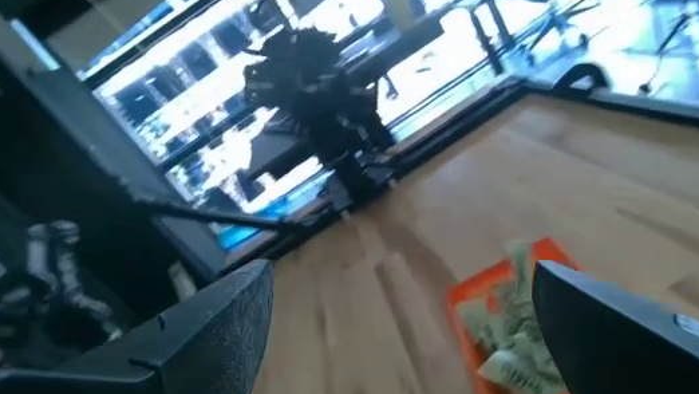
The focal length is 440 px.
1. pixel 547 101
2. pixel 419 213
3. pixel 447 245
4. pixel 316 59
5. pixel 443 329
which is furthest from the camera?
pixel 547 101

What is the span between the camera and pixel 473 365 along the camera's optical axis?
33.0 centimetres

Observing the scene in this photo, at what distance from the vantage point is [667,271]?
0.359 metres

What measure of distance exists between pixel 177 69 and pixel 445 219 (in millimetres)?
3435

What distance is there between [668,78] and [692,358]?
2.632 meters

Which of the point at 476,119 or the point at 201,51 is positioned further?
the point at 201,51

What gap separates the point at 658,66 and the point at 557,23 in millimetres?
818

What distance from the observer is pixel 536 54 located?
113.63 inches

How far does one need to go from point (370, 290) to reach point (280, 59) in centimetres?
34.9

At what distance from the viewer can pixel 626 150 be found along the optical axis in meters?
0.519

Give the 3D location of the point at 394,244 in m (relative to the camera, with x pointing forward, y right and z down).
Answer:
(0.661, 0.069, 0.072)

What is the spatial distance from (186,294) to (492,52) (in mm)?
2692

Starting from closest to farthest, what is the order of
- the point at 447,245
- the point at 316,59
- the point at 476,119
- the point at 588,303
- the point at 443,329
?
1. the point at 588,303
2. the point at 443,329
3. the point at 447,245
4. the point at 316,59
5. the point at 476,119

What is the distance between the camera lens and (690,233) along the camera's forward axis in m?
0.375

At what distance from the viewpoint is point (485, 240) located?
0.537 m

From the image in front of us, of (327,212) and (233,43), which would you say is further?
(233,43)

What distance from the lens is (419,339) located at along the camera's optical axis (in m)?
0.464

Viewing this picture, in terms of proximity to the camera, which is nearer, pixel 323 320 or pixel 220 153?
pixel 323 320

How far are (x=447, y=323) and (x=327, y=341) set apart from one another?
0.572 feet

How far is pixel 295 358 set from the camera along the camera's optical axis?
0.569 metres

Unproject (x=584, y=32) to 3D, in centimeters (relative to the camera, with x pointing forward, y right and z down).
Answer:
(279.2, 154.0, -107.5)

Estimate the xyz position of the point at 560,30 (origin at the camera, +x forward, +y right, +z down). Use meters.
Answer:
(2.845, 1.404, -1.109)

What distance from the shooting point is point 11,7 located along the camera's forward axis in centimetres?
321.7
